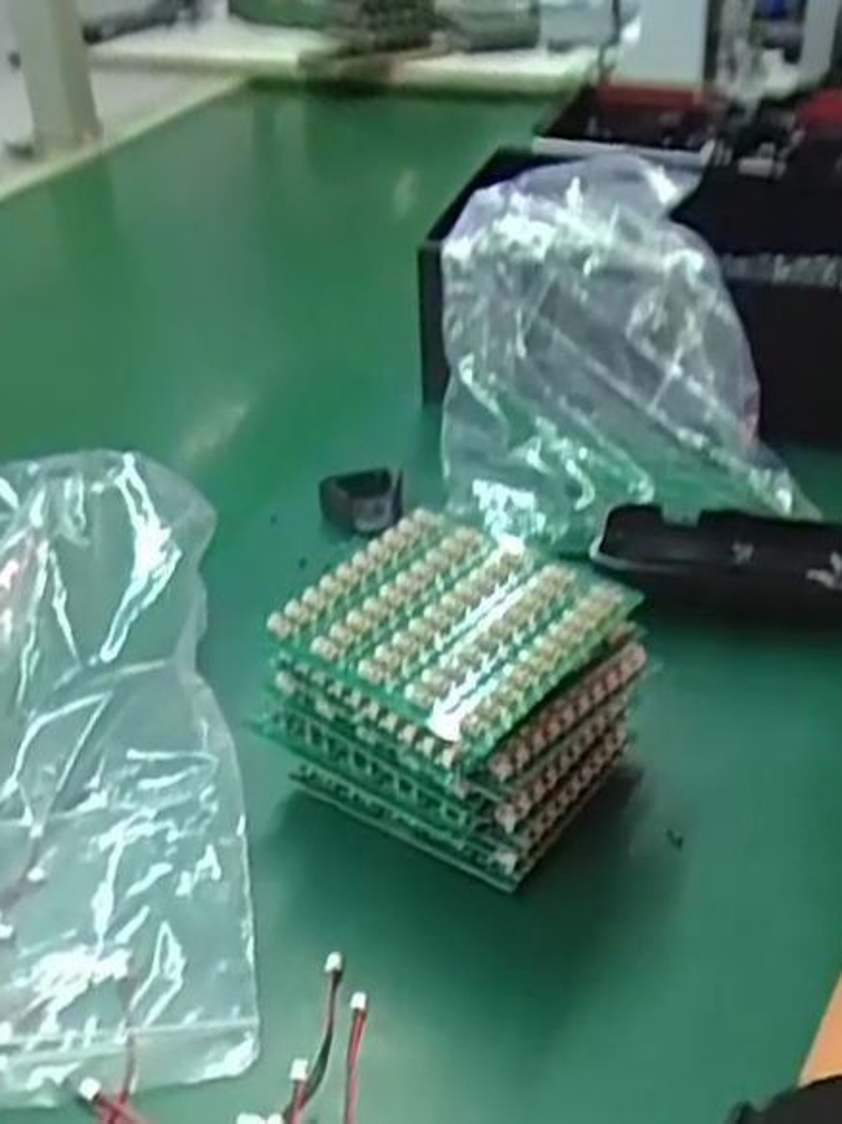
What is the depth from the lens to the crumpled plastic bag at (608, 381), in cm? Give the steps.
Edges: (582, 159), (582, 558)
Physical size across the view ≈ 18.8 cm
Size in pixels = 558 − 159 = 399 px
Focal length ≈ 1270 px
Depth = focal length × physical size ÷ size in pixels = 1270 × 18.8 ÷ 399 = 59.8 cm
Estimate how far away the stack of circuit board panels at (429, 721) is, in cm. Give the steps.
Edges: (267, 617), (602, 783)
Physical size across the view ≈ 12.0 cm
Size in pixels = √((602 − 267)² + (783 − 617)²) = 374 px
Depth = focal length × physical size ÷ size in pixels = 1270 × 12.0 ÷ 374 = 40.7 cm
